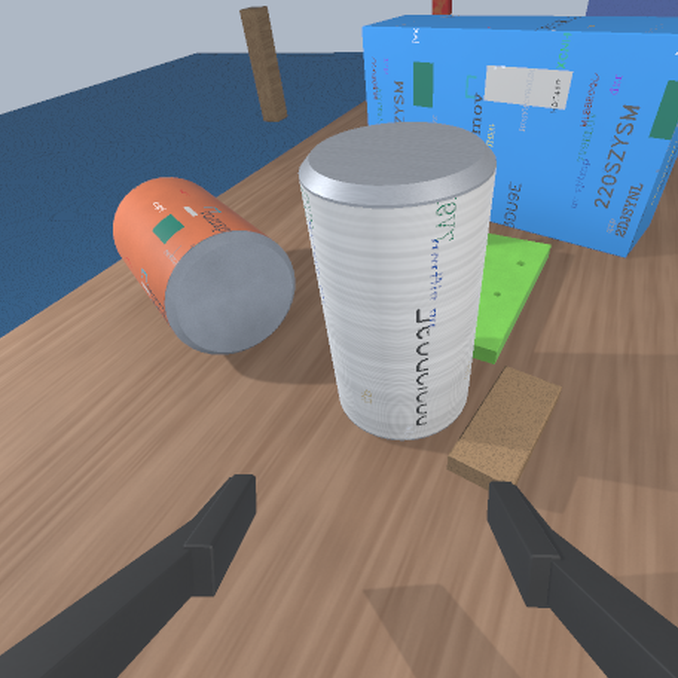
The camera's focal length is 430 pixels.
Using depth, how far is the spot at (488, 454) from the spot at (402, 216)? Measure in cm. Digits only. 10.8
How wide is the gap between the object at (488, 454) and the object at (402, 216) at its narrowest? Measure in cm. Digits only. 0.8
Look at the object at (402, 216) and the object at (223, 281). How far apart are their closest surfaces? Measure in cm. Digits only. 5.1
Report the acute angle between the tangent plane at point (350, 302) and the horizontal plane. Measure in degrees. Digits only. 90
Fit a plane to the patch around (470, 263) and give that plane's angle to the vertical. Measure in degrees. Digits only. 1
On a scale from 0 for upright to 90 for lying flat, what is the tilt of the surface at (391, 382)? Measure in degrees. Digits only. 0
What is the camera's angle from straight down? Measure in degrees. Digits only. 49
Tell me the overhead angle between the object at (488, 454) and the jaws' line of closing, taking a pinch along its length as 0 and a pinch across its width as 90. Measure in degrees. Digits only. 57
